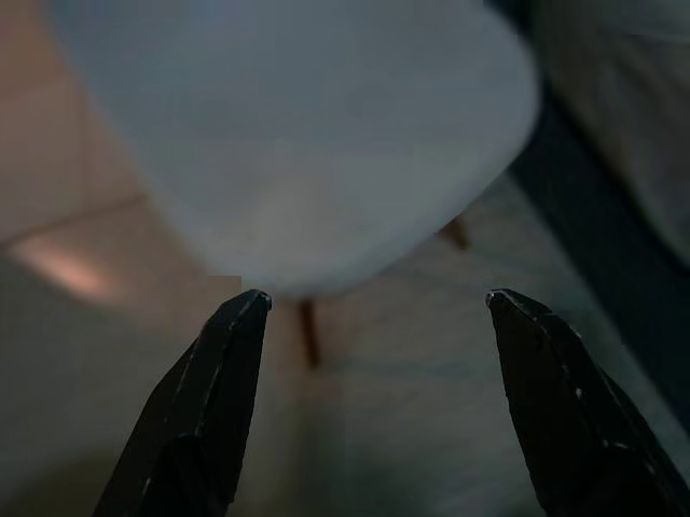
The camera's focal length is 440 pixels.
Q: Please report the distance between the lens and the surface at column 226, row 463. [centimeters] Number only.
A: 7.9
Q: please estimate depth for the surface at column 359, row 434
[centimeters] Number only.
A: 81.0
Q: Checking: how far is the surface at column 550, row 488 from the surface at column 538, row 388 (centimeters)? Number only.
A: 1.7
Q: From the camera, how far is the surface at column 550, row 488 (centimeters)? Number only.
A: 7.8
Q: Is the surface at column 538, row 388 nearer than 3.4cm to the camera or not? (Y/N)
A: N
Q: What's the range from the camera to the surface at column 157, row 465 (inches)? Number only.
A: 2.5
